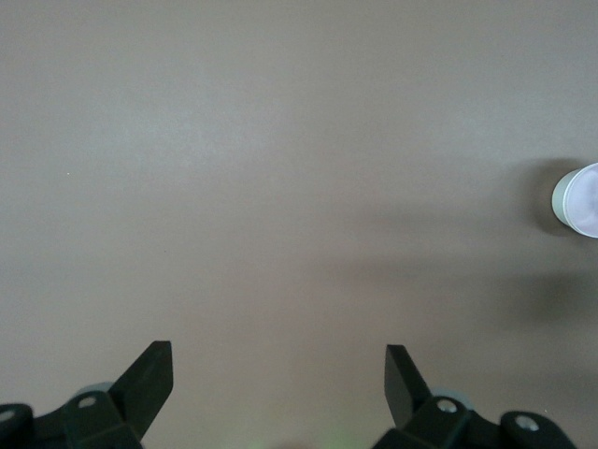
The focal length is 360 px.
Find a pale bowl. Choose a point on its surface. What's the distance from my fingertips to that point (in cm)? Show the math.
Where the fingertips would meet: pixel (279, 365), depth ≈ 16.4 cm
Pale bowl: pixel (577, 200), depth ≈ 55.6 cm
Ahead = object depth − fingertip depth = 55.6 − 16.4 = 39.2 cm
Right of the fingertips ≈ 43.8 cm
Down from the fingertips ≈ -10.5 cm
Straight-line distance = √(ahead² + right² + down²) = √(39.2² + 43.8² + (-10.5)²) = 59.7 cm
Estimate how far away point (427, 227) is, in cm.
61.9
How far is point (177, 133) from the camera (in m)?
0.60
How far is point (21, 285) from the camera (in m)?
0.64
